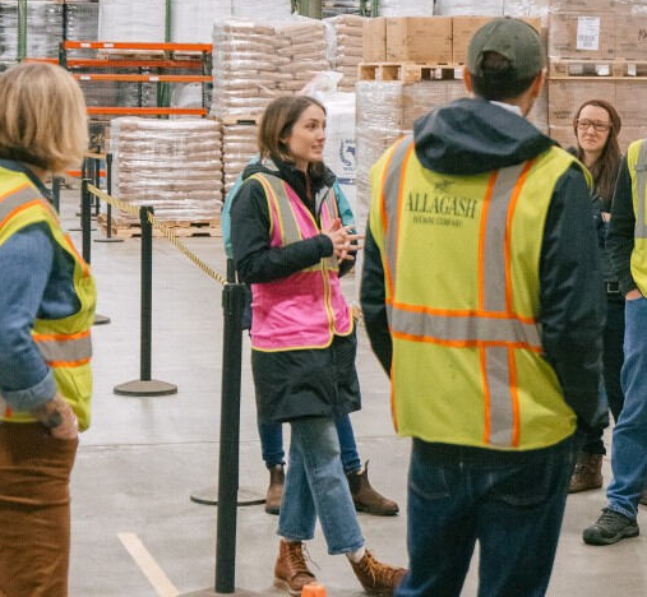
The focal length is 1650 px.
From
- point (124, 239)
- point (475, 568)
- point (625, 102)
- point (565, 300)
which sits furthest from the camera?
point (124, 239)

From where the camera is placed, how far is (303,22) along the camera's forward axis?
18510mm

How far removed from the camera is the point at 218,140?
18.9 m

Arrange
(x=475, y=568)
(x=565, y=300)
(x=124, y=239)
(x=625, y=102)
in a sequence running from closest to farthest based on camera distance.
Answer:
1. (x=565, y=300)
2. (x=475, y=568)
3. (x=625, y=102)
4. (x=124, y=239)

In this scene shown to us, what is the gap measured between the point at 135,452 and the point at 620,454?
273 centimetres

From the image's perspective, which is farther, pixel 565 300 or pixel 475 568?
pixel 475 568

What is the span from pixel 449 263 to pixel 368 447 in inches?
199

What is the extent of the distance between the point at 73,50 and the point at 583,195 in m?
18.1

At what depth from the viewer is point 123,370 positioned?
10.8 m

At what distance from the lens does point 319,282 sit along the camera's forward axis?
564cm

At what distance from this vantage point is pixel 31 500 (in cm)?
353

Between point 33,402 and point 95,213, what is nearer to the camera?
point 33,402

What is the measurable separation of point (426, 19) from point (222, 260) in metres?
5.13

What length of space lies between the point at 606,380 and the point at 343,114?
25.3ft

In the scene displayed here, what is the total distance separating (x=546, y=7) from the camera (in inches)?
444

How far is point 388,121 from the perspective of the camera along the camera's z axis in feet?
42.3

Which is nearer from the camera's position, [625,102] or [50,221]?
[50,221]

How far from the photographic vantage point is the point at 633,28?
1142 centimetres

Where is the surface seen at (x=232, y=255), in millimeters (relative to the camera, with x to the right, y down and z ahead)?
(-310, -147, 5688)

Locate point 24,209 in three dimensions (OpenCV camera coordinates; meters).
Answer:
(-0.62, -0.18, 3.48)

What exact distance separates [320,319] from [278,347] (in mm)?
173

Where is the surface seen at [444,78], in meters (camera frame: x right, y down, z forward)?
(0.94, -1.70, 12.72)

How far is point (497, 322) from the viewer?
138 inches
